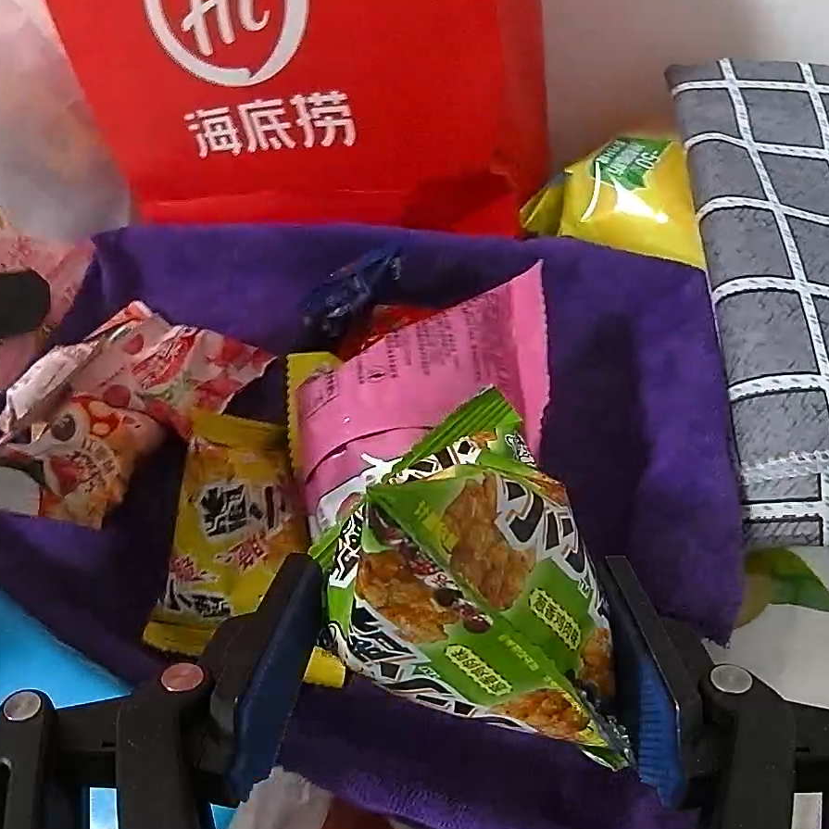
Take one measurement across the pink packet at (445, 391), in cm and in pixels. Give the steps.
Real size ≈ 7.8 cm
Opposite edges: (295, 449), (547, 352)
Apparent size = √((547 − 295)² + (449 − 352)²) = 270 px
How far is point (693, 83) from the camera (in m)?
0.222
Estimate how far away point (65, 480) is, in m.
0.157
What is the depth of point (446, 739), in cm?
14.7
